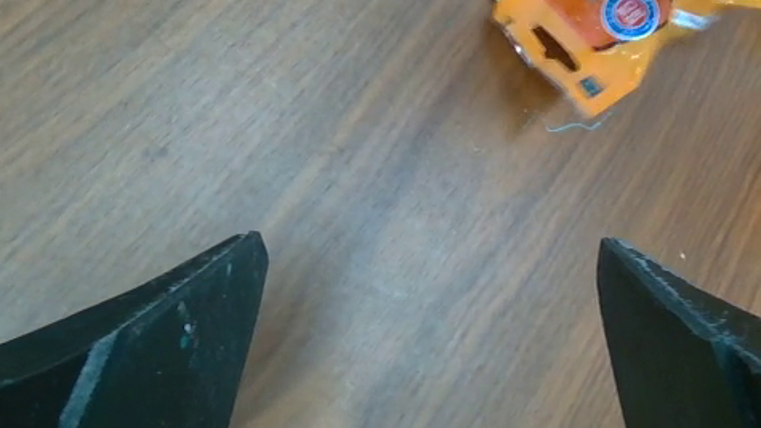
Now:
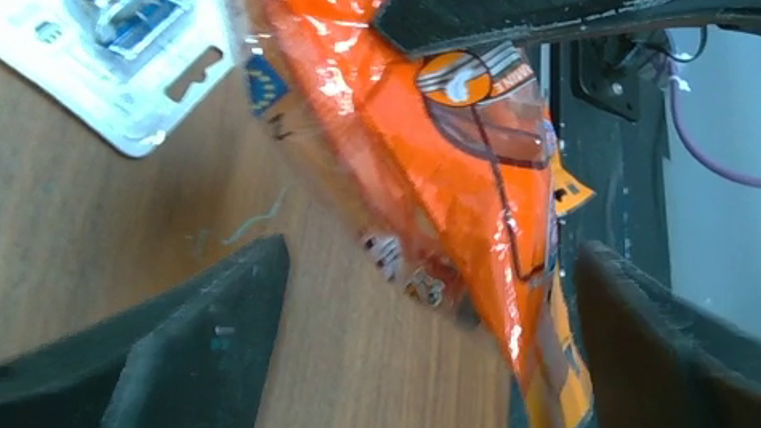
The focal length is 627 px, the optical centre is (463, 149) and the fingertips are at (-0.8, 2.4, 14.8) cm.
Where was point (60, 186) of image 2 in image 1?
[455, 26]
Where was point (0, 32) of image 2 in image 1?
out of view
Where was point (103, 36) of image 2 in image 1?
out of view
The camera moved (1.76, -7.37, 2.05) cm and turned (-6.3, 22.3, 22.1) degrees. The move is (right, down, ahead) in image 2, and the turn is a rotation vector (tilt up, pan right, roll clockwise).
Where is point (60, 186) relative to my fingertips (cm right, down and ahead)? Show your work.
Match in image 1: (455, 26)
Lens distortion: small
With the camera's turn undone = (455, 26) rotated by (6.3, -22.3, -22.1) degrees = (130, 2)
Shift in y = 2 - 186 = -184 px
Pixels from centre = 2 - 149 = -147 px
Depth = (focal length * move down - pixels from centre * move ahead) / shift = (627 * (-7.37) - (-147) * 2.05) / (-184) = (-4620.99 - (-301.35)) / (-184) = -4319.64 / (-184) = 23.5 cm
Right of the camera ≈ -15.3 cm
Down from the camera ≈ 1.4 cm
Offset = (right, down, depth) - fingertips = (-15.3, 1.4, 23.5) - (-0.8, 2.4, 14.8) = (-14.5, -1.0, 8.7) cm
Between the fingers? no
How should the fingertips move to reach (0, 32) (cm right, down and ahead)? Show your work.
Match in image 1: out of view, so can't triangulate
Depth ≈ 23.5 cm
Right of the camera ≈ -17.6 cm
Down from the camera ≈ -4.4 cm
Offset = (right, down, depth) - fingertips = (-17.6, -4.4, 23.5) - (-0.8, 2.4, 14.8) = (-16.8, -6.8, 8.7) cm
Between the fingers? no
